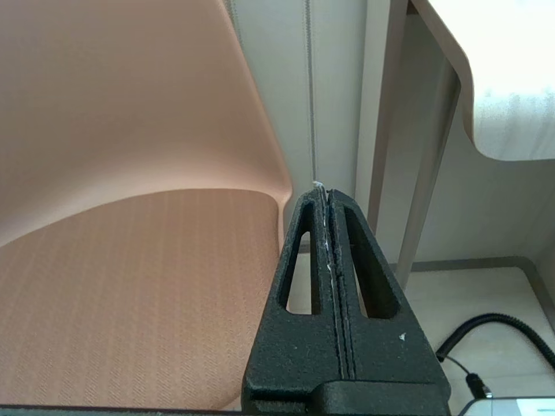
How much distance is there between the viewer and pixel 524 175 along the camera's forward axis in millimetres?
790

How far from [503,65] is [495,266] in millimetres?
916

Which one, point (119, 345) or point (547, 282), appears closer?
point (119, 345)

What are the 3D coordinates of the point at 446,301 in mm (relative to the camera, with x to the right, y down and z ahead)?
(443, 245, 961)

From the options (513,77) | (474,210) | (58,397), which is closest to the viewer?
(513,77)

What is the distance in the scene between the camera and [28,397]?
43.5cm

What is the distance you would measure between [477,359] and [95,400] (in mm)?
821

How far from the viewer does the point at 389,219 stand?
37.17 inches

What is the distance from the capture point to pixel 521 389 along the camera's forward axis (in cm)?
81.3

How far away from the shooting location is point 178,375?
436 mm

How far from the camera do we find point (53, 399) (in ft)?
1.419

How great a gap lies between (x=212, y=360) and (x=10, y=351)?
0.824 feet

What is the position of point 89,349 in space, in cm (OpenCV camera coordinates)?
(-22.8, 17.2, 46.3)

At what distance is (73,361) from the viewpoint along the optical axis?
45.3cm

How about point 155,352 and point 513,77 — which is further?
point 155,352

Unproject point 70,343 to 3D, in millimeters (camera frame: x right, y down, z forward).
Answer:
(-254, 167, 470)

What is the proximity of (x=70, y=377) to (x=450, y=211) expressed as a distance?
0.823 meters

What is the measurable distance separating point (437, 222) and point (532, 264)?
0.331 metres

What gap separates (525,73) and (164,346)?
0.451m

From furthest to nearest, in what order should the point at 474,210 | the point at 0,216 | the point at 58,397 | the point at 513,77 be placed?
the point at 474,210 → the point at 0,216 → the point at 58,397 → the point at 513,77

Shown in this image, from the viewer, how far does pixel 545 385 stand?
81.6cm

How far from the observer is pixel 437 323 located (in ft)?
3.052
